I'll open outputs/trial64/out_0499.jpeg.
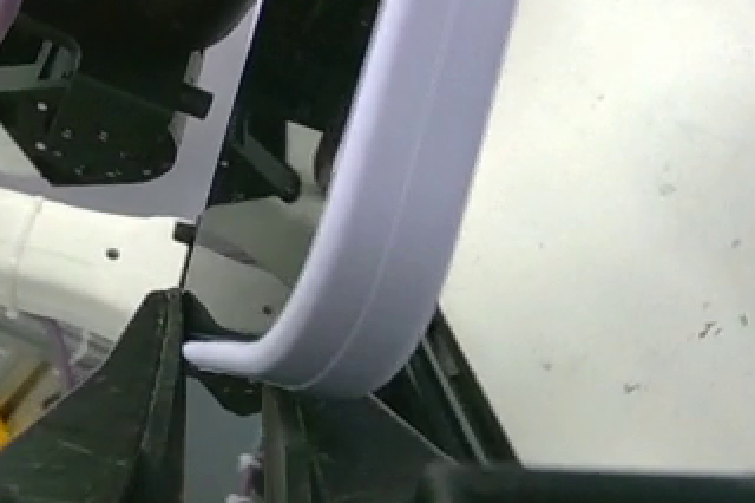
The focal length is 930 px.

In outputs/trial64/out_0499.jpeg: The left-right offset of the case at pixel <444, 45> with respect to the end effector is 0.020 m right.
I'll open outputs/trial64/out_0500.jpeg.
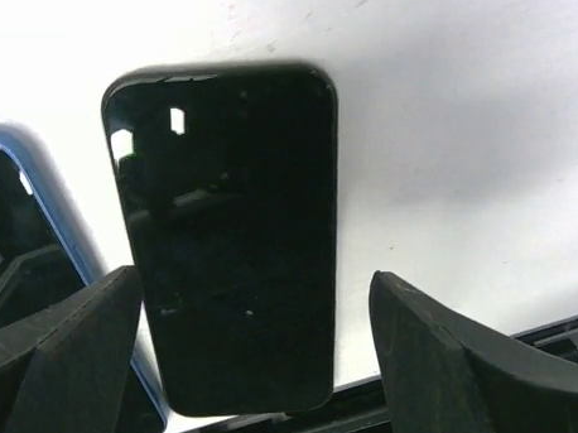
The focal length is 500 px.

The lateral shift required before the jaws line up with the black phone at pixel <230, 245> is 0.009 m left.
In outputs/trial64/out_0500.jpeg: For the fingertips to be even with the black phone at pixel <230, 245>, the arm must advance 0.022 m.
